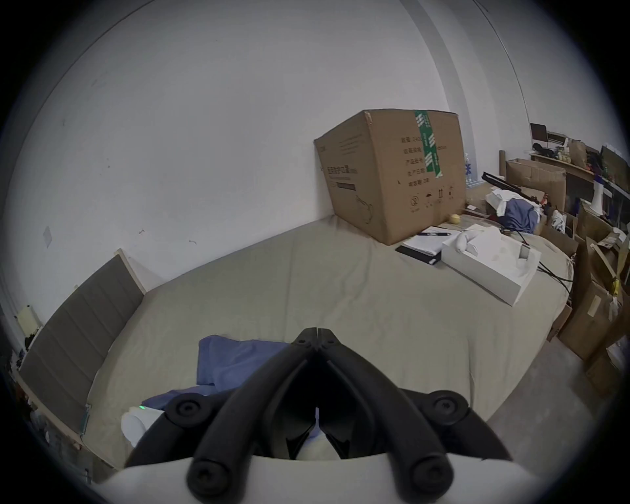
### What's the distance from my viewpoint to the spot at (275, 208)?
109.6 centimetres

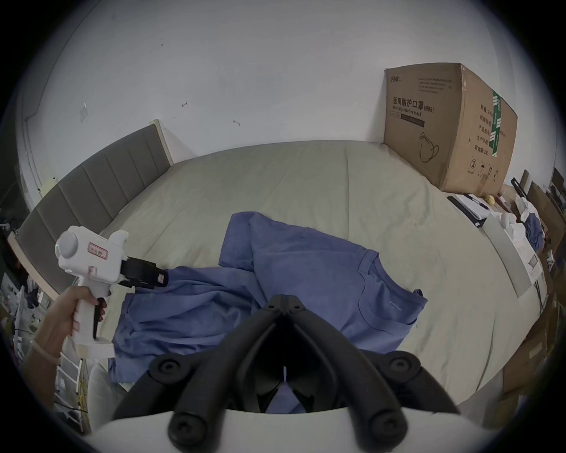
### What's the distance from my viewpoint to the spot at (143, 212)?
52.5 centimetres

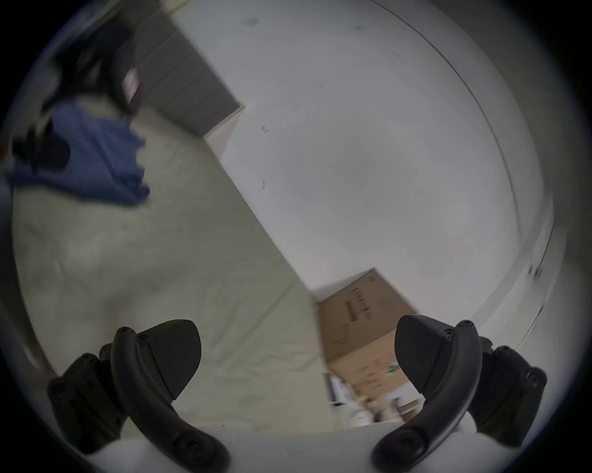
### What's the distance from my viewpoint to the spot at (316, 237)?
117.1 centimetres

